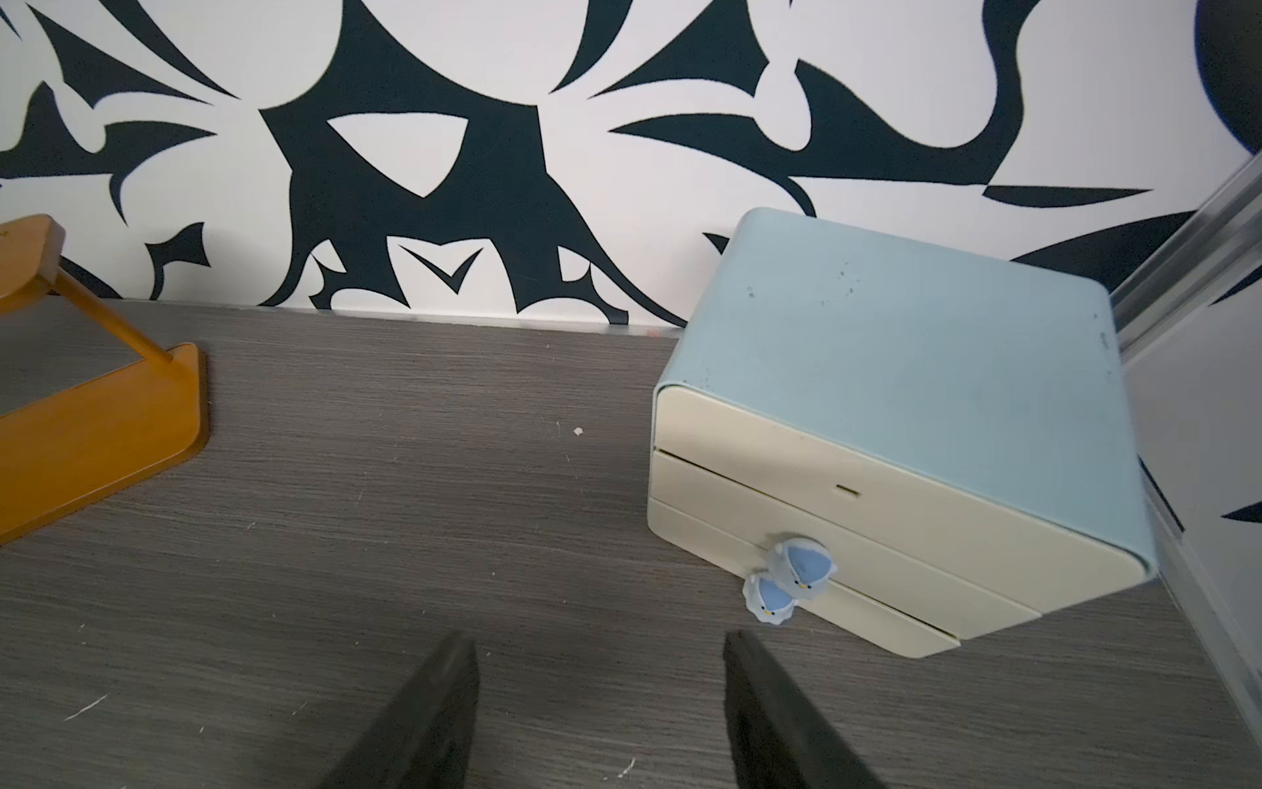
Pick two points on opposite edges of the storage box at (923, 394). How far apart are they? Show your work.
Actual size ≈ 20.6 cm
Endpoints: (869, 640), (956, 250)
Size in pixels = √((956 − 869)² + (640 − 250)²) = 400 px
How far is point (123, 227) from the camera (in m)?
0.451
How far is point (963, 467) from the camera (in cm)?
15.9
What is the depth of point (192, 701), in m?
0.269
